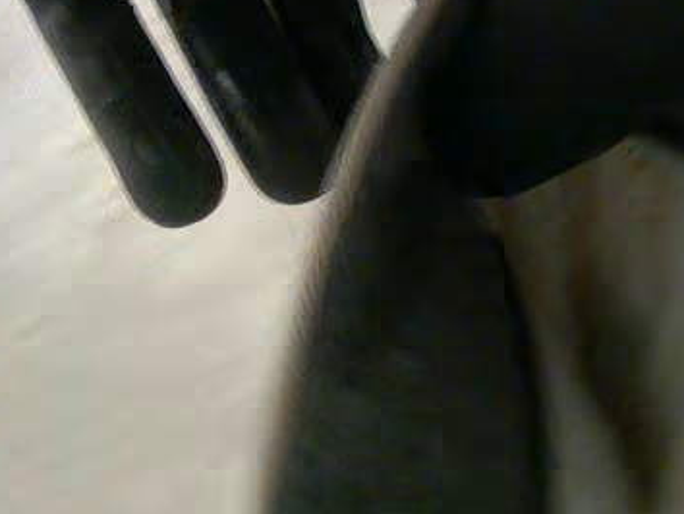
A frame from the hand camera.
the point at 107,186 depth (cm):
68.6
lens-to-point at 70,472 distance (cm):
60.7
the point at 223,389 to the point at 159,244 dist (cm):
14.0
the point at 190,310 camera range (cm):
63.6
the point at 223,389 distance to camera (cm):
61.2
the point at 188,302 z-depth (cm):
63.9
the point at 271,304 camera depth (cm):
62.8
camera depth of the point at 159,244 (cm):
66.0
